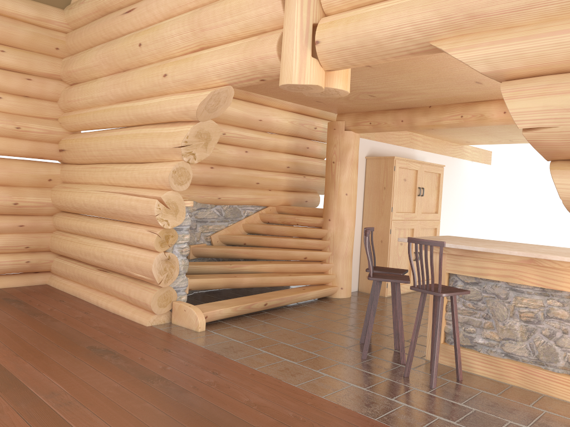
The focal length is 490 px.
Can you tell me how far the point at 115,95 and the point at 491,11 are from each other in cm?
498

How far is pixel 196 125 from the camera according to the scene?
18.3 feet

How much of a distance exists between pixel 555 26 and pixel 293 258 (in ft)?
18.6

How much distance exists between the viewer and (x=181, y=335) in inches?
219

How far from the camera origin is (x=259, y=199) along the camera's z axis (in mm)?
8626

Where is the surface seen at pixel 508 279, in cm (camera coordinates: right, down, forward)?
(210, 62, 463)

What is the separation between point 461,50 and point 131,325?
4.63 m

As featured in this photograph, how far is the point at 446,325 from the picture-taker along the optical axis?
16.8ft

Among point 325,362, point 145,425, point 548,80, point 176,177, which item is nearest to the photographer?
point 548,80

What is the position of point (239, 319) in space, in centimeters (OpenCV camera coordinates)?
(-59, 138, 639)

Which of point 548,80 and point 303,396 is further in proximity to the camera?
point 303,396

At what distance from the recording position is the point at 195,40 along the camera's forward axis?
5.40 metres

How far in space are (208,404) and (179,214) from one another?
2.71m

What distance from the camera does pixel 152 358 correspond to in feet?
15.6

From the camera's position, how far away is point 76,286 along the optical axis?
729 centimetres

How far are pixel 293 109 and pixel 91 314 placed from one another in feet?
16.5

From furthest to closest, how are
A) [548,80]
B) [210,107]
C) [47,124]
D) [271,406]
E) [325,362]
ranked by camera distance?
[47,124] > [210,107] > [325,362] > [271,406] > [548,80]

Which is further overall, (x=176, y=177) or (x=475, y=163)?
(x=475, y=163)

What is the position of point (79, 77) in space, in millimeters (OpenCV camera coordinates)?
(-3111, -2072, 7486)

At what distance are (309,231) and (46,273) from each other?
4.35 m

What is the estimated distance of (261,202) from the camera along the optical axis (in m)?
8.67

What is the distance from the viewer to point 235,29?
4.94 meters

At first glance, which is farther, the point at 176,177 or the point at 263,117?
the point at 263,117
